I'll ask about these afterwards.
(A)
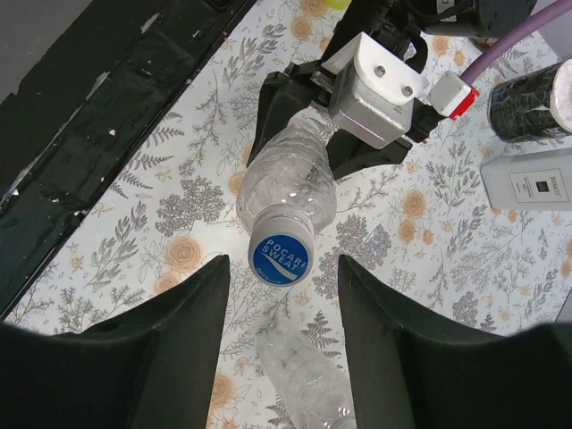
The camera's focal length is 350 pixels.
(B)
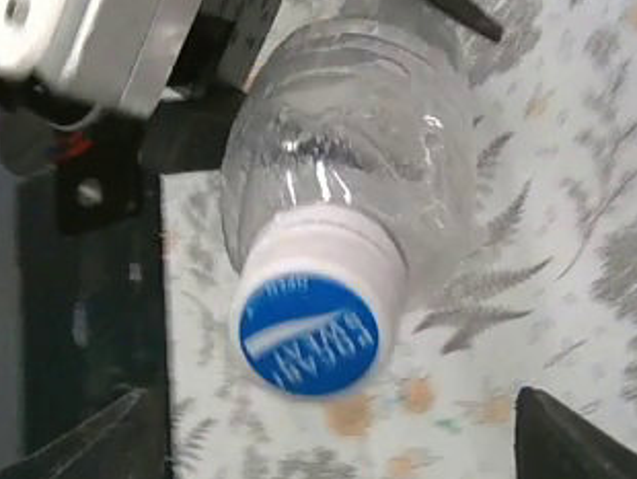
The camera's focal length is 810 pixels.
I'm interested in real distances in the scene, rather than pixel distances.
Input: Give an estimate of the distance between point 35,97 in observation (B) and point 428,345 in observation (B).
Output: 30.5 centimeters
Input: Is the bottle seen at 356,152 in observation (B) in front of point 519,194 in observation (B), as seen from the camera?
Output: yes
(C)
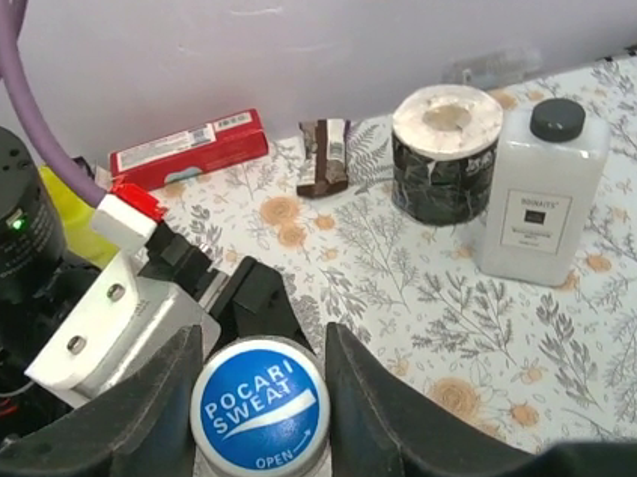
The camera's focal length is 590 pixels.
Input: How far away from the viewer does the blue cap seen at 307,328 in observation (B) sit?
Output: 13.7 centimeters
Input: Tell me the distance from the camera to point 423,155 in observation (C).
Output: 54.9 centimeters
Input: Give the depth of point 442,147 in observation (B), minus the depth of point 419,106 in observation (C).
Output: -39.9 centimeters
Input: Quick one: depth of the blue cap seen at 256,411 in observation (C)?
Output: 11.9 centimeters
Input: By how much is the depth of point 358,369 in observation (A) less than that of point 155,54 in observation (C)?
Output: 56.9 centimeters
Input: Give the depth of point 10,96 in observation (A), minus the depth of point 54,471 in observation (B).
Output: 25.0 centimeters
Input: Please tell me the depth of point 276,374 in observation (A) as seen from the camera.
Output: 37.9 centimeters
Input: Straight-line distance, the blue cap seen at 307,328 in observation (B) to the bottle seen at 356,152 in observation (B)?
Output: 4.5 centimeters
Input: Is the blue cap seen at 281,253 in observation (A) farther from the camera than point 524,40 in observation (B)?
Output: no
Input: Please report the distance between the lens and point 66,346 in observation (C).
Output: 17.1 centimeters
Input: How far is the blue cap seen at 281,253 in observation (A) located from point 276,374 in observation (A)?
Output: 27.0 centimeters
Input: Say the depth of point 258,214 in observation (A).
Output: 17.4 centimeters
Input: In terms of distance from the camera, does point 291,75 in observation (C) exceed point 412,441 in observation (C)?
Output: yes
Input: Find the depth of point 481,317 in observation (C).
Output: 54.4 centimeters
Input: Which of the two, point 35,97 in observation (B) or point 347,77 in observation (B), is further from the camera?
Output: point 35,97 in observation (B)
